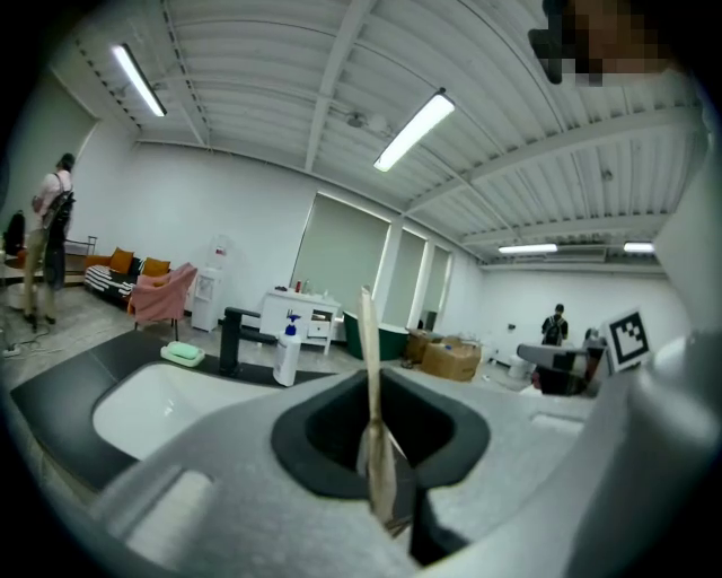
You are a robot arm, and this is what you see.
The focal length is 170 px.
| Distance (the surface at (343, 264), the surface at (221, 276)) (metres) | 1.85 |
| real distance the surface at (416, 287) to the surface at (280, 243) (metres) | 2.73 |
| distance from camera to the surface at (302, 311) (metres) | 2.10 |
